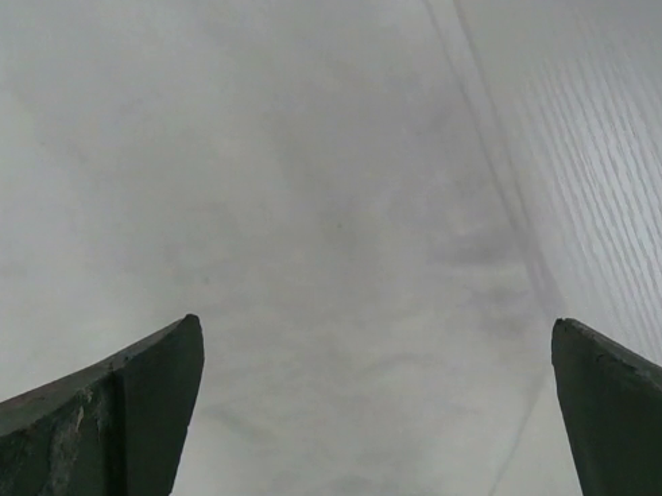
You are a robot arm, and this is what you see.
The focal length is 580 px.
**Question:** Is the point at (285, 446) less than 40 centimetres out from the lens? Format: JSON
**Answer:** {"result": true}

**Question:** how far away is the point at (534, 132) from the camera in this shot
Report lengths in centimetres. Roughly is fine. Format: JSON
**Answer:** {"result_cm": 21}

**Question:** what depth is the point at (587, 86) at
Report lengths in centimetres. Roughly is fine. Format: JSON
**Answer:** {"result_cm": 21}

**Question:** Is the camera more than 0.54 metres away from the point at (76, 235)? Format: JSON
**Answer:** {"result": false}

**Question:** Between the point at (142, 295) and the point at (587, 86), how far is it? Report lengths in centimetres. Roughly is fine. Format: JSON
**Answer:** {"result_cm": 21}

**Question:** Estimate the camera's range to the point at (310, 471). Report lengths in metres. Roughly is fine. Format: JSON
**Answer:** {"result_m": 0.27}

